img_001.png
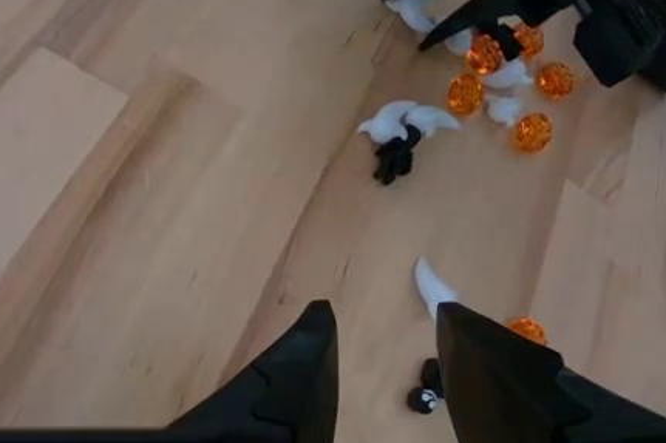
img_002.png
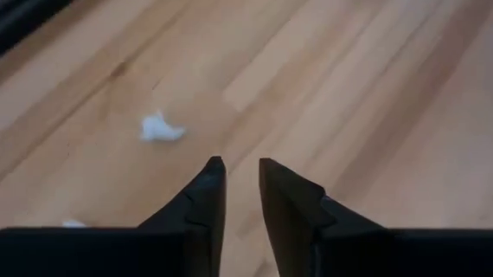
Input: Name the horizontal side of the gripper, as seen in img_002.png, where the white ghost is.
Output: left
